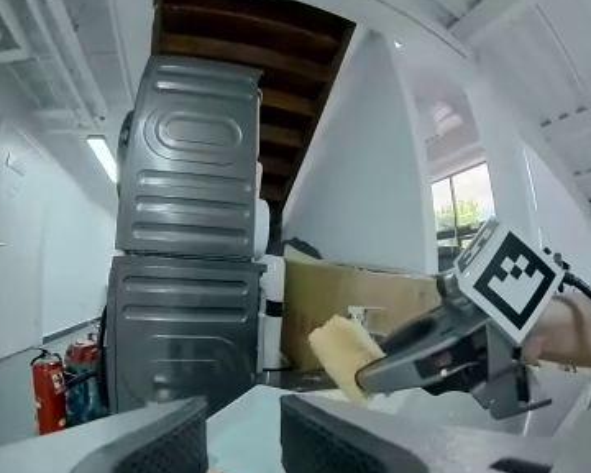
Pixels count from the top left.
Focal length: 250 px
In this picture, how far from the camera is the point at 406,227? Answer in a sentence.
I'd estimate 1293 mm.
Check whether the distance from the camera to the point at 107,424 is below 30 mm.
No
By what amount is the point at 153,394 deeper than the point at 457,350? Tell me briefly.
Close to 435 mm.
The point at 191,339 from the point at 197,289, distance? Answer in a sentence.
I get 167 mm.
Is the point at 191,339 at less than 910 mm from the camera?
Yes
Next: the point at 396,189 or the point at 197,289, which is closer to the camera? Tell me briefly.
The point at 197,289, it seems.
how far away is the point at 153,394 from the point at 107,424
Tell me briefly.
About 823 mm, straight-line.
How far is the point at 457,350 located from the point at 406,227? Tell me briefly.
1201 mm
